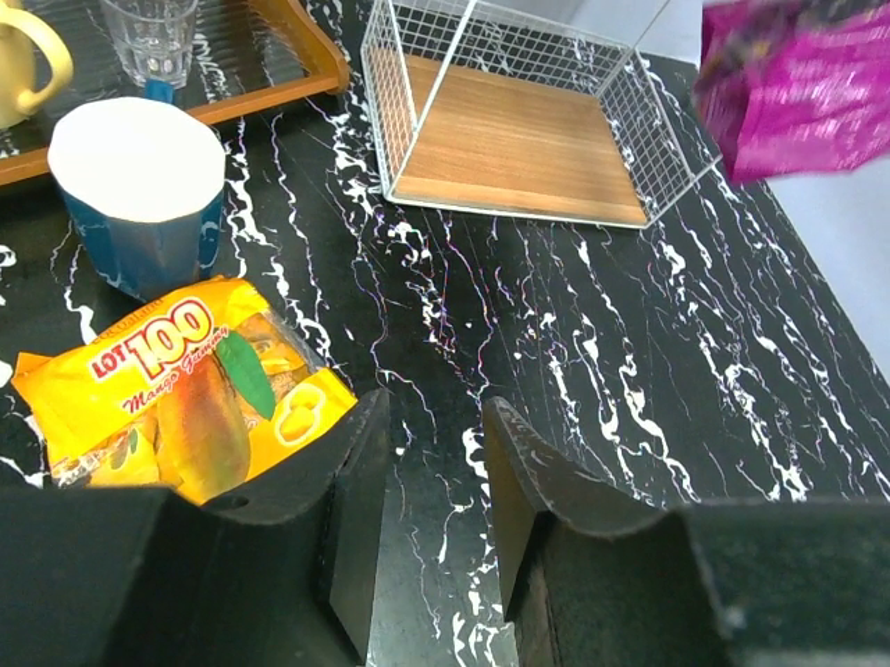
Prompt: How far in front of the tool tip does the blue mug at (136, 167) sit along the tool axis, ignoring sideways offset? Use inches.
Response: 6.5 in

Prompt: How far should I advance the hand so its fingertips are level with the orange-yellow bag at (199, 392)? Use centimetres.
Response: 8.6 cm

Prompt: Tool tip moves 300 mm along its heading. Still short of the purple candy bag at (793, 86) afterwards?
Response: no

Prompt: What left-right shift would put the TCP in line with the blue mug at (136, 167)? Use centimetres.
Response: 16.0 cm to the left

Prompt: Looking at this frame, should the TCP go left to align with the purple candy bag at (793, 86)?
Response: no

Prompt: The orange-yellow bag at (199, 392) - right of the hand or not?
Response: no

